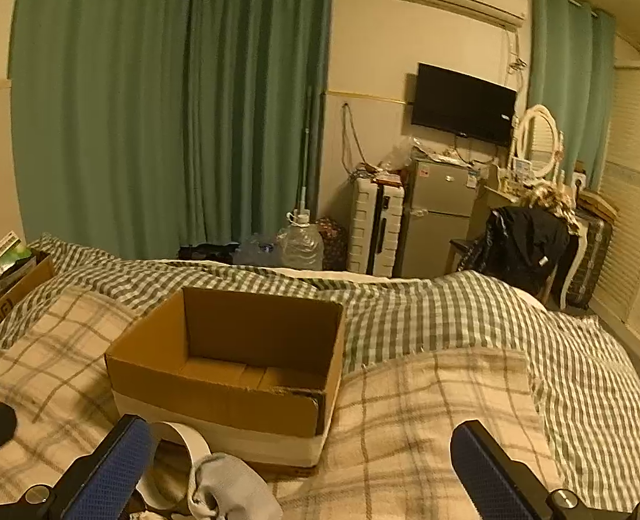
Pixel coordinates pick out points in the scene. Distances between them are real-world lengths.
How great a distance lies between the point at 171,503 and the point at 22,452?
0.509 ft

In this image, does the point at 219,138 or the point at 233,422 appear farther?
the point at 219,138

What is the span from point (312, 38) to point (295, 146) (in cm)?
77.7

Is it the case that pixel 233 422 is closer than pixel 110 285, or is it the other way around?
pixel 233 422

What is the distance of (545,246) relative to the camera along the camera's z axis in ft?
4.203

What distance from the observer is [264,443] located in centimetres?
28.8

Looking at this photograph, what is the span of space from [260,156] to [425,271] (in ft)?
4.284

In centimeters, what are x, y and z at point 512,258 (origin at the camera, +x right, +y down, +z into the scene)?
(79.5, -2.9, 134.3)

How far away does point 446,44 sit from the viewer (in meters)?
2.003

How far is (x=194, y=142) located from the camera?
223.6cm

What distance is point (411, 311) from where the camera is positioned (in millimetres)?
510

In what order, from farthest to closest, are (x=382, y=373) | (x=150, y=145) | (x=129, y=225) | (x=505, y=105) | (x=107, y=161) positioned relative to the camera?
(x=505, y=105) > (x=150, y=145) > (x=129, y=225) > (x=107, y=161) > (x=382, y=373)

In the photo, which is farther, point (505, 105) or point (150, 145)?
point (505, 105)

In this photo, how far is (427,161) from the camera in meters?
1.962

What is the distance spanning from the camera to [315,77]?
84.70 inches

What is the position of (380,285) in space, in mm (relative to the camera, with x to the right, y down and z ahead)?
(116, 47, 687)

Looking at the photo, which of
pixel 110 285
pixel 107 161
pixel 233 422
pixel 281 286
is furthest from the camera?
pixel 107 161

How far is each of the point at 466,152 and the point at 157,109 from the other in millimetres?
1956

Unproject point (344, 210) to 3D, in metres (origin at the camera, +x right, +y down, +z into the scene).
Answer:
(0.165, -0.341, 2.446)

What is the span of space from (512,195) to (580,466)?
2.111 metres

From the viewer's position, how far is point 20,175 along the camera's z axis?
2.602ft

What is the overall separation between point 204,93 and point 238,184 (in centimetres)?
69.7

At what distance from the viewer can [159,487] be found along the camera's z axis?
0.263 meters
